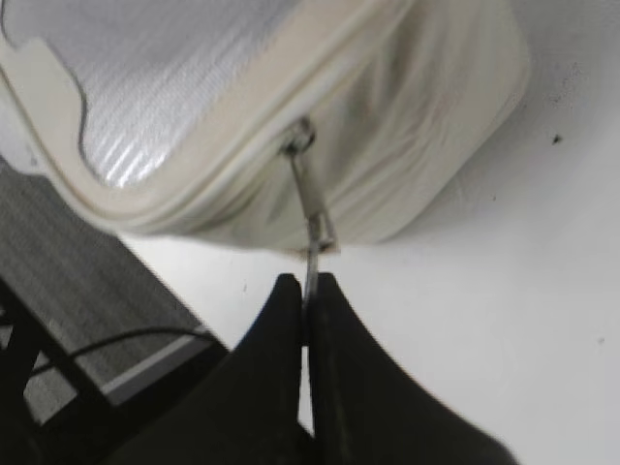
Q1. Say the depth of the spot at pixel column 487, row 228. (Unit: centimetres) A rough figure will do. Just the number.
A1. 21

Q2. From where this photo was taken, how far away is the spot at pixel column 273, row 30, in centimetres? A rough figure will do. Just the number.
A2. 11

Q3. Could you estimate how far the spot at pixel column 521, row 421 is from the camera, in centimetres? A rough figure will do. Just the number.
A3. 20

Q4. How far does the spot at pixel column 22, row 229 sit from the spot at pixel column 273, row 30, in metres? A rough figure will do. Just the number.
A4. 1.55

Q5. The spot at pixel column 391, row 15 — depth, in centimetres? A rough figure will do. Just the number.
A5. 12

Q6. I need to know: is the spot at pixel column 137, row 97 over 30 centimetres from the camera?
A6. No.

